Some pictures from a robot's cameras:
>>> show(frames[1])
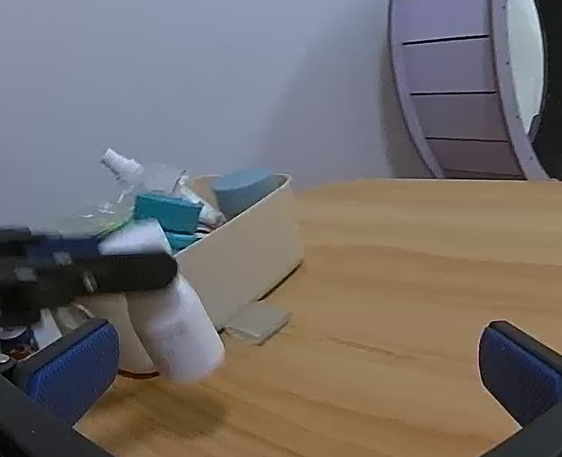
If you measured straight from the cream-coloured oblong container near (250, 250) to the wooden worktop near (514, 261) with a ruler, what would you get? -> 18.7 centimetres
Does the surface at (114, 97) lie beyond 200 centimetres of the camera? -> No
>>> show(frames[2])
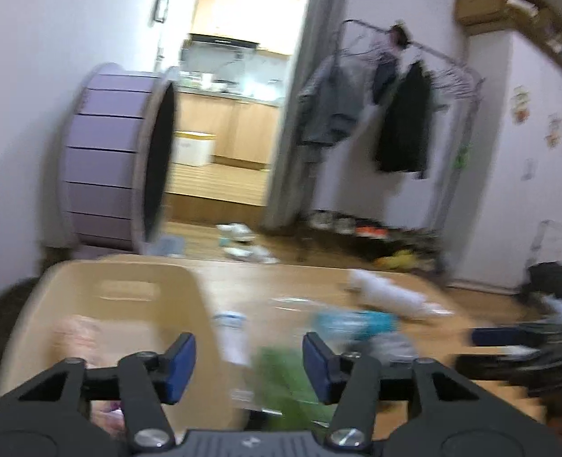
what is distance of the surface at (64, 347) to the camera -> 20.6 centimetres
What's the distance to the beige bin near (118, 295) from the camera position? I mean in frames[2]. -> 29.2 centimetres
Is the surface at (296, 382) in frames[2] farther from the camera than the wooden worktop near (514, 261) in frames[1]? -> No
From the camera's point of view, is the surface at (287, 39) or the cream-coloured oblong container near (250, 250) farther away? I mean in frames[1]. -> The surface at (287, 39)
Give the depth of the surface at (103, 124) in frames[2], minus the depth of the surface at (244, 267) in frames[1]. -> 51.6 centimetres
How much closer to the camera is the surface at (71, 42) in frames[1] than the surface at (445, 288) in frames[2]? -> 104.9 centimetres
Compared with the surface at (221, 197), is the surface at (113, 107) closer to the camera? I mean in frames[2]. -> Yes
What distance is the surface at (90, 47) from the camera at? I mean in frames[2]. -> 109.0 centimetres
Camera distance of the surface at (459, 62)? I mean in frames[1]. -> 112.0 centimetres
